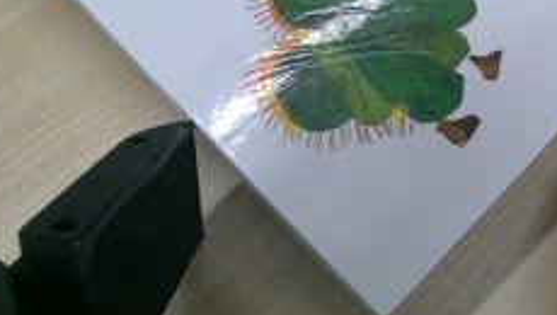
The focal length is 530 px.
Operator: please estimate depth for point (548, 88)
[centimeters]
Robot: 8.5 cm
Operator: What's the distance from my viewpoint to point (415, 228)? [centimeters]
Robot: 8.1 cm
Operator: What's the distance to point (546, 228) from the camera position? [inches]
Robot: 3.8 in
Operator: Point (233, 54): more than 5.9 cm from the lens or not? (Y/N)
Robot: Y
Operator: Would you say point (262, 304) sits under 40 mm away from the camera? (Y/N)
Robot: N
